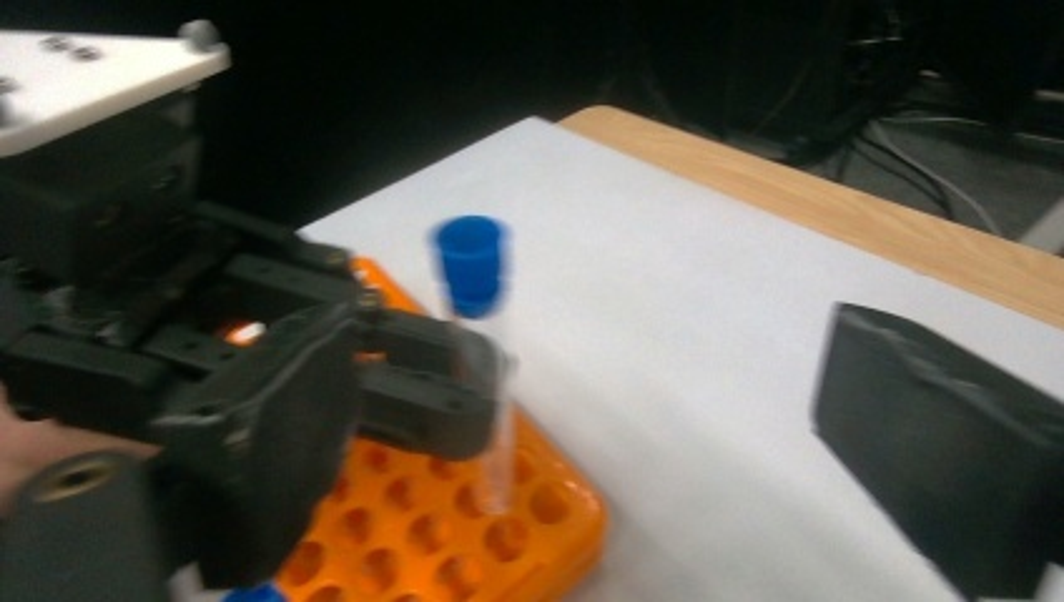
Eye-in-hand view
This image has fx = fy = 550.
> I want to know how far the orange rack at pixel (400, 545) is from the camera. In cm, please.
Around 21 cm
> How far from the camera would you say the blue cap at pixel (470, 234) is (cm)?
Around 12 cm
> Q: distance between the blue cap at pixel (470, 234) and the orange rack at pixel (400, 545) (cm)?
Around 15 cm
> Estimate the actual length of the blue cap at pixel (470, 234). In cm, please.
Around 2 cm
